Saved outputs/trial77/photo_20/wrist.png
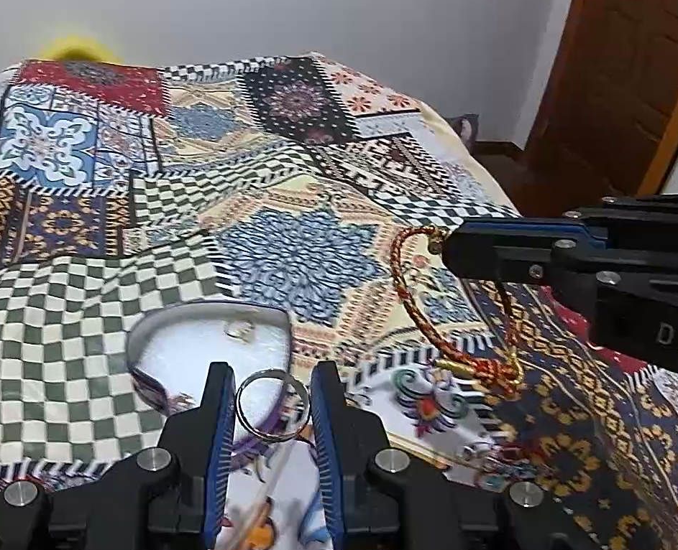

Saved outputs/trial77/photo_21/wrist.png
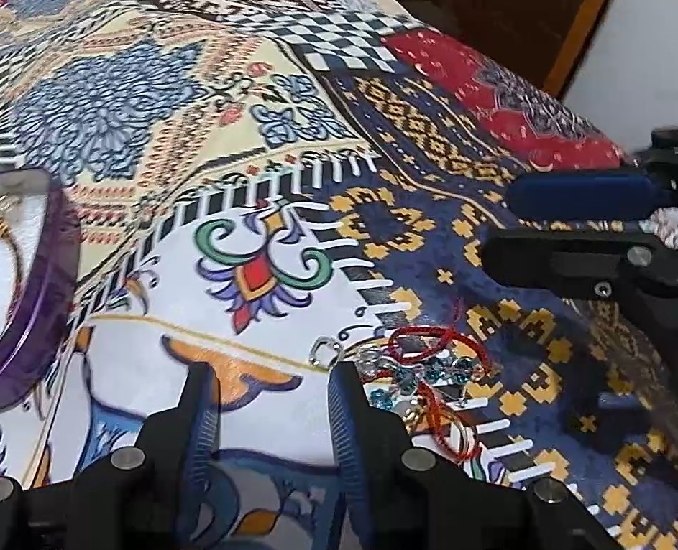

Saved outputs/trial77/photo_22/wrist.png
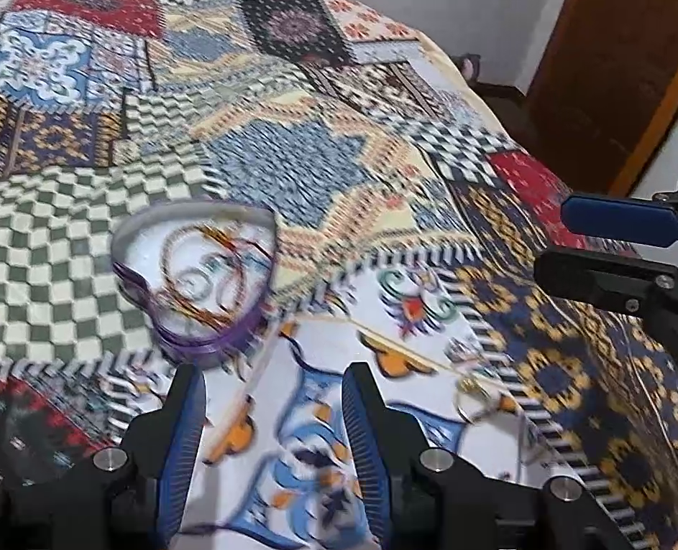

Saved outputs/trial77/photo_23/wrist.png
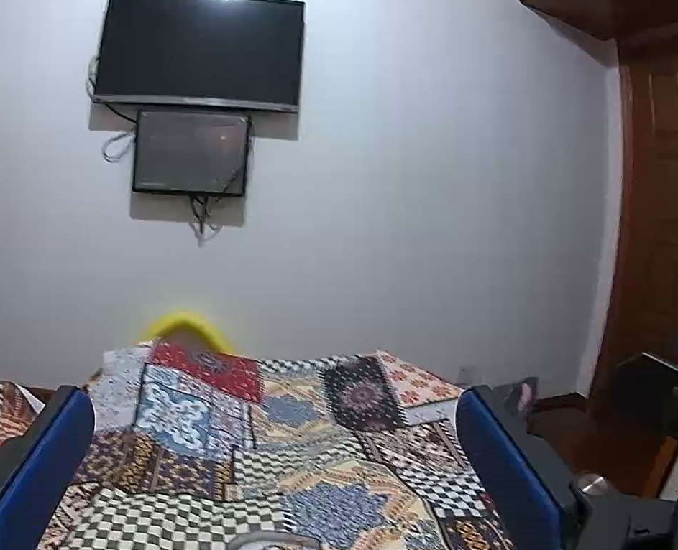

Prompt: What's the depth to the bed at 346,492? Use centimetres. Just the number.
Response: 53.3

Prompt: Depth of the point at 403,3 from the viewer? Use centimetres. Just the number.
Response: 156.8

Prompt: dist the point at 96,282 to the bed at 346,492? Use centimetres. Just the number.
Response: 128.4

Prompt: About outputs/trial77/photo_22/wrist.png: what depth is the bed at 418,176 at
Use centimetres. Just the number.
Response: 31.6

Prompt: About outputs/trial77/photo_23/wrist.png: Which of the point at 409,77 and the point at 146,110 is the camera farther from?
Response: point at 409,77

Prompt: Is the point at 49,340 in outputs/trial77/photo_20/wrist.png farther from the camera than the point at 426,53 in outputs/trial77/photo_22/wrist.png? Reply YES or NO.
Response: NO

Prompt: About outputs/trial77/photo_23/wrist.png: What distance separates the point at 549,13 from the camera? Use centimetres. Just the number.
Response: 176.2

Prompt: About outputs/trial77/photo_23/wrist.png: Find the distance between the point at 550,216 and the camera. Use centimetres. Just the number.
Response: 193.2

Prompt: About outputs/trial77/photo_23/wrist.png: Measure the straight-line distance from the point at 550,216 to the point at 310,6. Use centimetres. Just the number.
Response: 140.8

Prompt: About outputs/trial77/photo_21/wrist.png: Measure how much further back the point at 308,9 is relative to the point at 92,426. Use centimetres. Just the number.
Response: 33.1

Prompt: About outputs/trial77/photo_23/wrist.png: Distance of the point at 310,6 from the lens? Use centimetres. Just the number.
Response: 147.1

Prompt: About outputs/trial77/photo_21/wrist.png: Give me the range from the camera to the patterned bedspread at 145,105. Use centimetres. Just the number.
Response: 21.1

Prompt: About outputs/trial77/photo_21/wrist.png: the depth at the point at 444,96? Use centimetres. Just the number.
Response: 26.5

